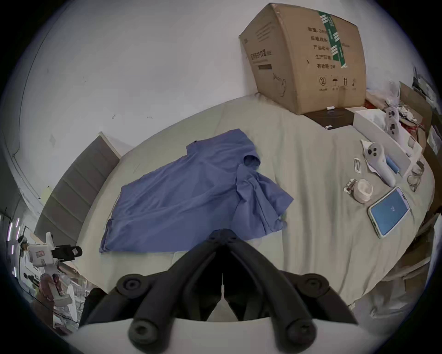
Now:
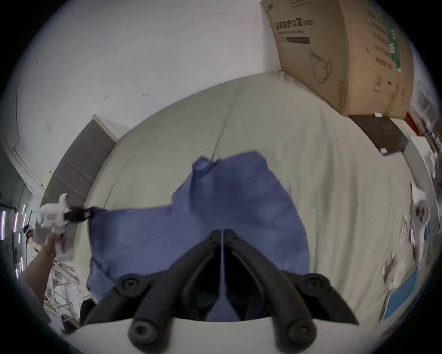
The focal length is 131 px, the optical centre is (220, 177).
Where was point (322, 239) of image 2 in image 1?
[281, 174]
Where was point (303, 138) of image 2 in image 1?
[265, 131]
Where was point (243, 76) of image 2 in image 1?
[228, 100]
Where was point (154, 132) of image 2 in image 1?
[159, 145]
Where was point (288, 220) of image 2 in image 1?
[256, 168]
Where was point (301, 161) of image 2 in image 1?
[263, 142]
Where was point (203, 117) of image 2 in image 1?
[199, 130]
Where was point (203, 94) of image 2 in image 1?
[197, 116]
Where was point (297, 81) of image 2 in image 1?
[268, 98]
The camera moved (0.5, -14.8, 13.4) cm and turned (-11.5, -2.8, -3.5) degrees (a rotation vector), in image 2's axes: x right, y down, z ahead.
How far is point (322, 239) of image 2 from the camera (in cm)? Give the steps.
Match in image 1: (281, 174)
Lens distortion: too large to triangulate
Depth by eye ≈ 14.3 cm
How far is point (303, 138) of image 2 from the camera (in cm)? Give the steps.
Match in image 1: (265, 131)
Lens distortion: too large to triangulate
Depth by eye ≈ 25.6 cm
